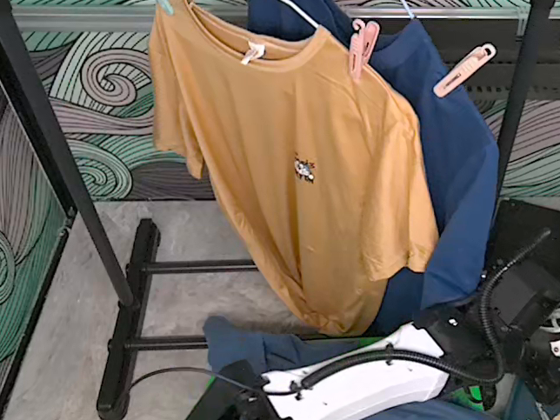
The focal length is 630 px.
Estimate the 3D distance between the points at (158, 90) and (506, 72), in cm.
46.9
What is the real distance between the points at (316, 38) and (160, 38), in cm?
26.7
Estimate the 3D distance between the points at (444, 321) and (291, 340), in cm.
32.7
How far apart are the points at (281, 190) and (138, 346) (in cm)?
37.5
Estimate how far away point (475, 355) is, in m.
0.613
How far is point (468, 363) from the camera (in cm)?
60.6
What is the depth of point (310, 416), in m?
0.529
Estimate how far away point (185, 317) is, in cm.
106.6
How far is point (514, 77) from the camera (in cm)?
73.8
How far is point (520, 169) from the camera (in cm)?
123.1
